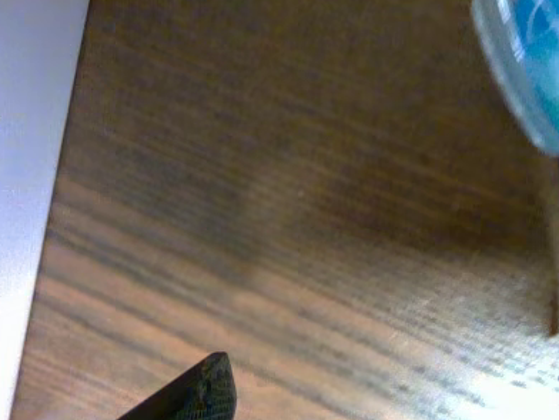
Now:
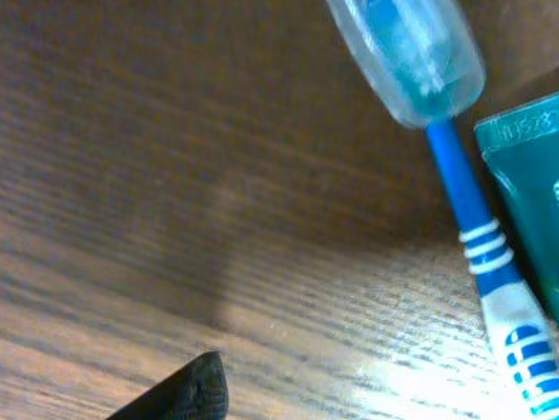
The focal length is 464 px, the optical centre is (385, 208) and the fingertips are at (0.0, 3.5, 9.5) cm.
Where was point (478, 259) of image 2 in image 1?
out of view
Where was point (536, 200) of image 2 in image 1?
out of view
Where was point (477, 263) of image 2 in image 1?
out of view
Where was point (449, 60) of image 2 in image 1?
out of view
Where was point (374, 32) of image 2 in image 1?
[533, 65]
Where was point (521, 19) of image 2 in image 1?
out of view
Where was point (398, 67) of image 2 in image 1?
[552, 98]
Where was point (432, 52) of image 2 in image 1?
out of view
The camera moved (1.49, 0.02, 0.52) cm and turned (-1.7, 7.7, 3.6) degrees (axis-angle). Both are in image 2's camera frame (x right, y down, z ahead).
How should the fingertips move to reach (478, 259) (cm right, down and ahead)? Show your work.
Same point in image 1: out of view, so can't triangulate
Estimated depth ~ 9.9 cm
Right of the camera = (x - centre x) * depth / focal length = (478 - 385) * 9.9 / 464 = 2.0 cm
Down from the camera = (y - centre y) * depth / focal length = (259 - 208) * 9.9 / 464 = 1.1 cm
Offset = (right, down, depth) - fingertips = (2.0, 1.1, 9.9) - (0.0, 3.5, 9.5) = (2.0, -2.4, 0.4) cm
Would the fingertips close on that exact spot? no
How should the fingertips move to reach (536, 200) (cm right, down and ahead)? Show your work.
Same point in image 1: out of view, so can't triangulate
Estimated depth ~ 9.6 cm
Right of the camera = (x - centre x) * depth / focal length = (536 - 385) * 9.6 / 464 = 3.1 cm
Down from the camera = (y - centre y) * depth / focal length = (200 - 208) * 9.6 / 464 = -0.2 cm
Offset = (right, down, depth) - fingertips = (3.1, -0.2, 9.6) - (0.0, 3.5, 9.5) = (3.1, -3.7, 0.1) cm
Would the fingertips close on that exact spot? no
